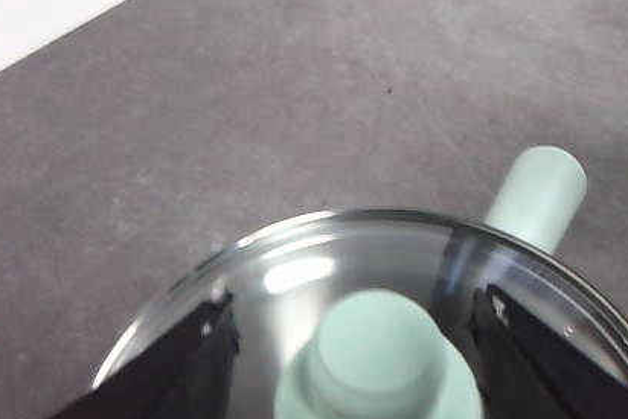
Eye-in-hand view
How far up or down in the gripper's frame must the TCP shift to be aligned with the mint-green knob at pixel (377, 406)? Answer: down: 3.3 cm
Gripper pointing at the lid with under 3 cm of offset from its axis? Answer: no
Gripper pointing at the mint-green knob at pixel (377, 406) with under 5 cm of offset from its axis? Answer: yes
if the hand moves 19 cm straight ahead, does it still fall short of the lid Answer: no
